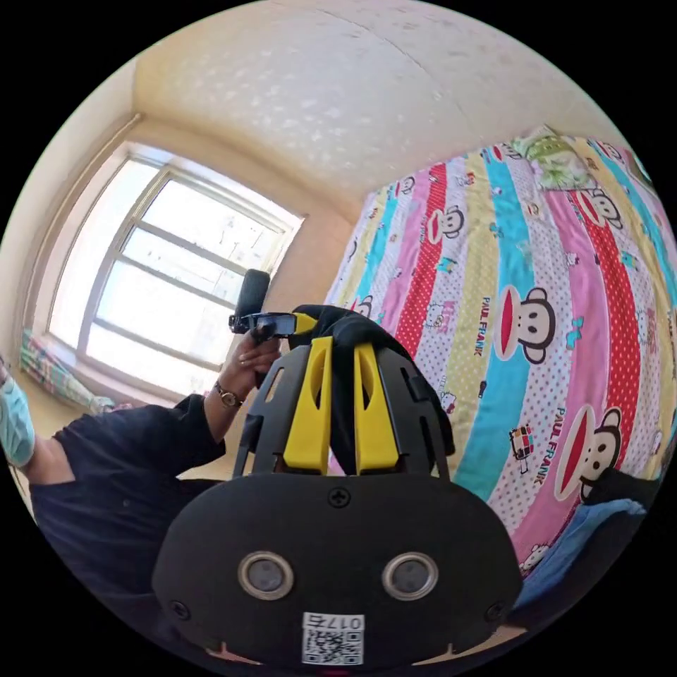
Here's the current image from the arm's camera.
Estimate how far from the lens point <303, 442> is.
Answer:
Around 7 cm.
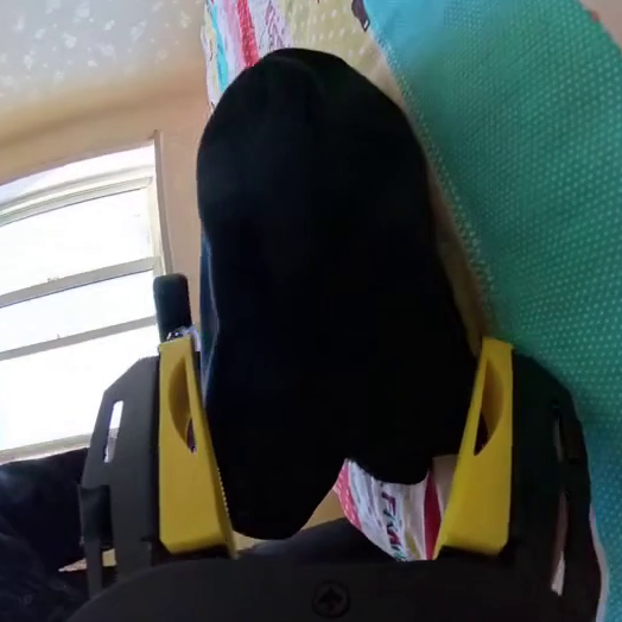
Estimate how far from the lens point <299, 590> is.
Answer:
Around 4 cm.
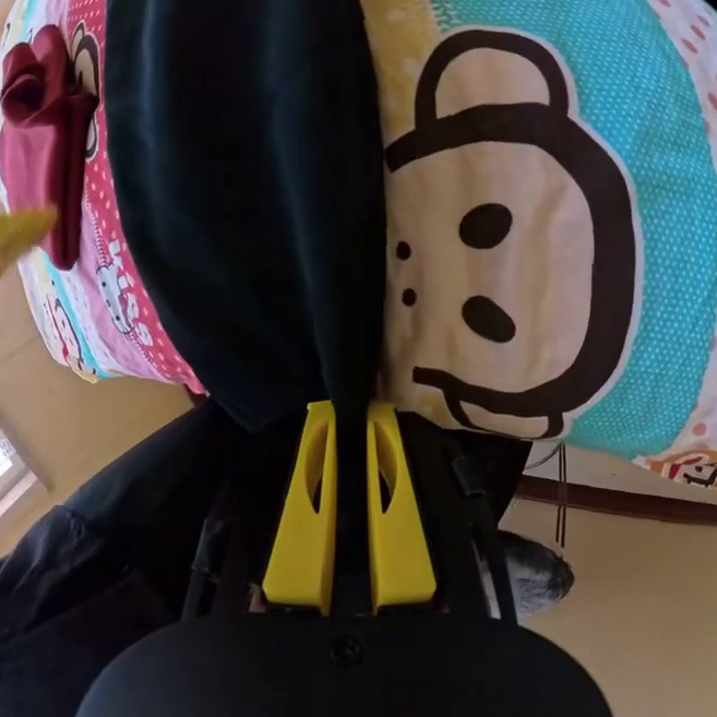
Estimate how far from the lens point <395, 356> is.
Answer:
Around 16 cm.
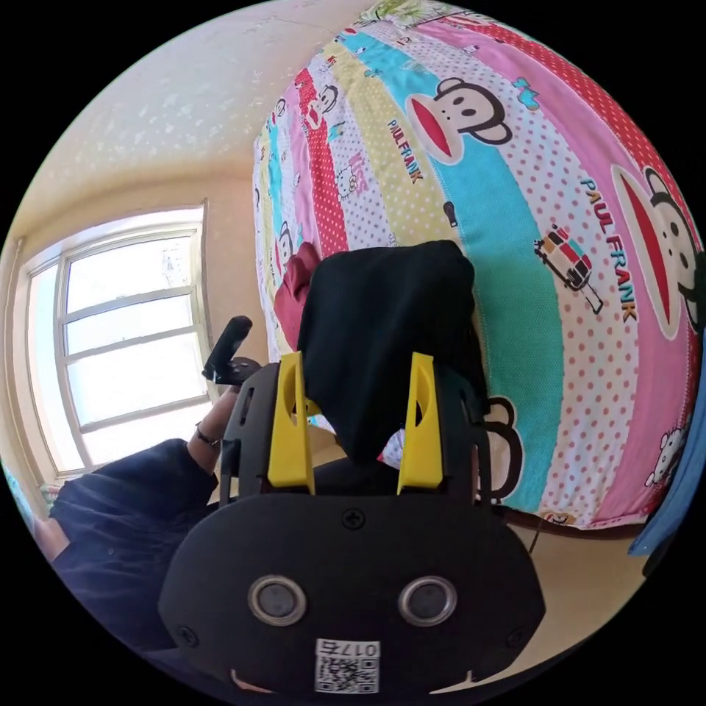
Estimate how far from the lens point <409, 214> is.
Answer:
Around 26 cm.
